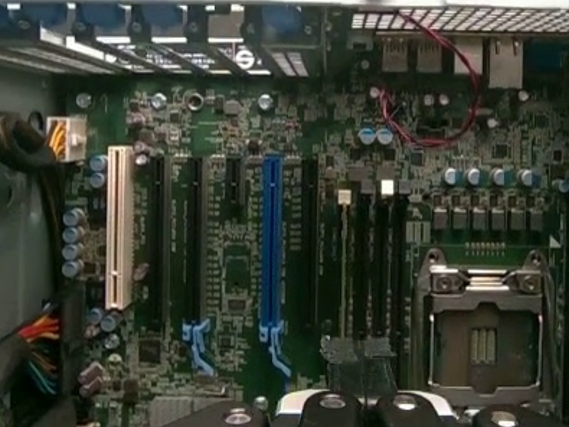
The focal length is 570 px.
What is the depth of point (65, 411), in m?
0.278
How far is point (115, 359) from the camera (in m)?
0.311
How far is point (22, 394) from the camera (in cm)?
27.9
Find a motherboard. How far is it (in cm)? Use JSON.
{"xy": [267, 247], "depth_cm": 30.5}
